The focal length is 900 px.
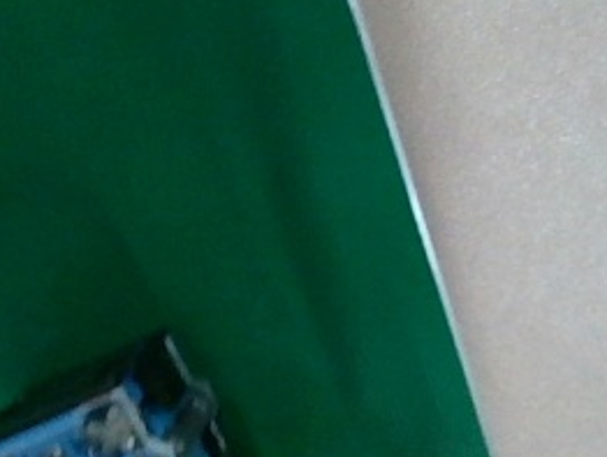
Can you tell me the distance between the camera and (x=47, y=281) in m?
0.152

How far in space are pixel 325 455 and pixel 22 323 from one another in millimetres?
58

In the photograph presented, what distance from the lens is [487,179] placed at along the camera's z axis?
0.215 m

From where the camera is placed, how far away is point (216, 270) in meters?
0.150

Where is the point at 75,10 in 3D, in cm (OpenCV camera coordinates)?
(-3.6, -3.4, 14.1)

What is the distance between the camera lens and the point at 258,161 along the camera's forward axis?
0.145 metres

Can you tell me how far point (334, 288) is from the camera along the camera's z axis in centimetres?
15.0

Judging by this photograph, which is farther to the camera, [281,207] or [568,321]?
[568,321]

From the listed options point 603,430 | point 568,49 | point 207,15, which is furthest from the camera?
point 603,430

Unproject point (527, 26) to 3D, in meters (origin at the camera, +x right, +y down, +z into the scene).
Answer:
(0.050, -0.045, 0.206)

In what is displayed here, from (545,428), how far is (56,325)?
13.3 cm

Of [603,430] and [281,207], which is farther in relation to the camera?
[603,430]

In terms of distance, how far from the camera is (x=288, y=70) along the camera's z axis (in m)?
0.142

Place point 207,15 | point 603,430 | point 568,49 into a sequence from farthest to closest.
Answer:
point 603,430, point 568,49, point 207,15

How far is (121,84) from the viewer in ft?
0.470

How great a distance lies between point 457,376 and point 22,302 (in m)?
0.076

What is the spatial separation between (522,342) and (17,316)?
0.126 meters

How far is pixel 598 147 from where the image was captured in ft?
0.694

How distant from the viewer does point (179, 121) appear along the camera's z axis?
144 millimetres

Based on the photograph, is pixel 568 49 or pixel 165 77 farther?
pixel 568 49

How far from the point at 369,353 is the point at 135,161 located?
0.166 feet

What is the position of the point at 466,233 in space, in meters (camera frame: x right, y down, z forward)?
(0.039, 0.001, 0.218)

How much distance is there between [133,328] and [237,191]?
3.0 cm
